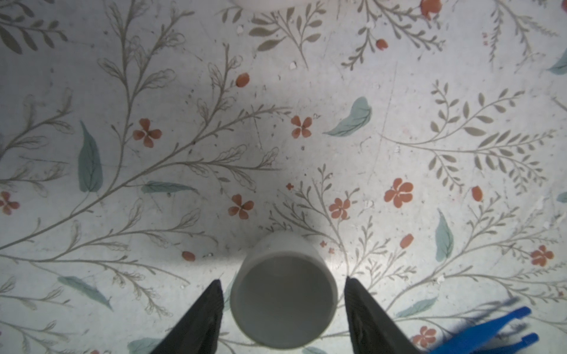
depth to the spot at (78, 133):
106 mm
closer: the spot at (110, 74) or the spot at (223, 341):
the spot at (110, 74)
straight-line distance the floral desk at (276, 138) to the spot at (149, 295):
118 mm
